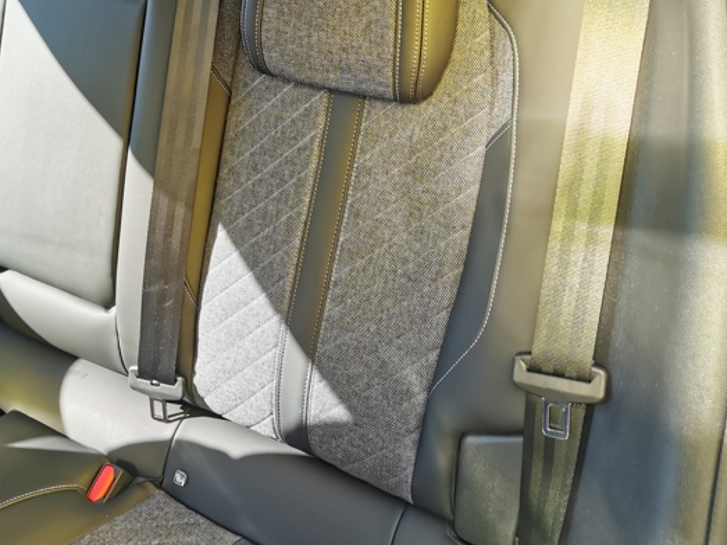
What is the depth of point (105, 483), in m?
0.885
